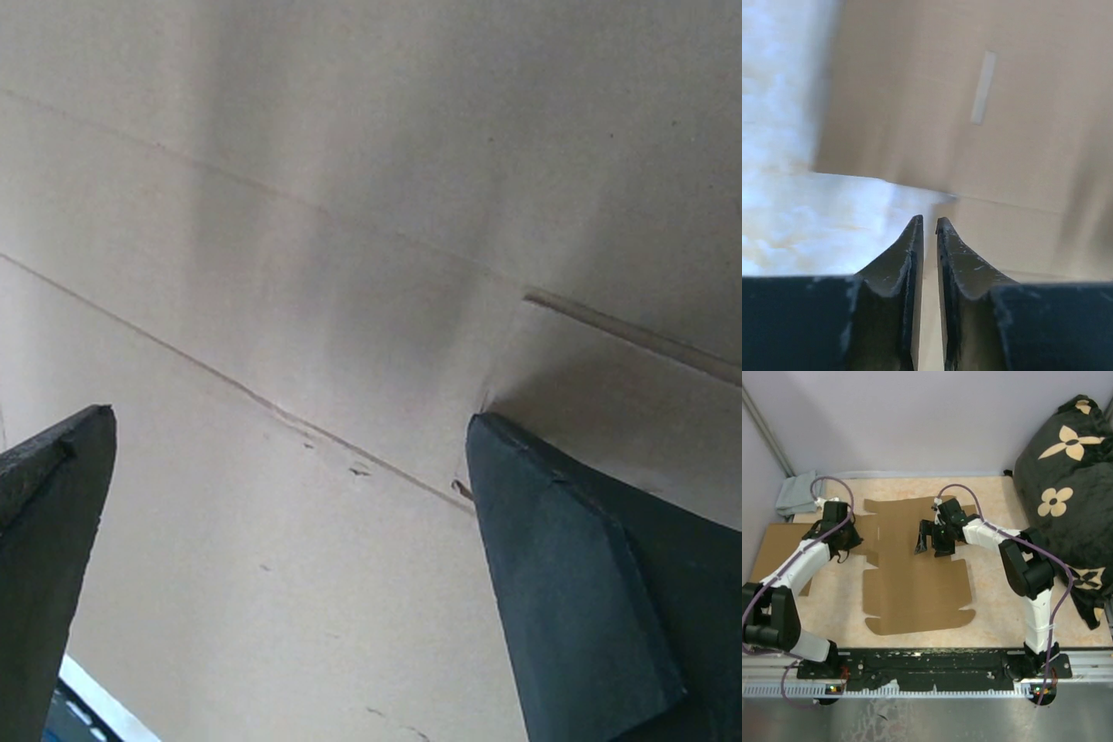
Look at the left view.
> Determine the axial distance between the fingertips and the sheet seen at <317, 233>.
4.0 cm
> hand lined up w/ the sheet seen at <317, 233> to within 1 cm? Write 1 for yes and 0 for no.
0
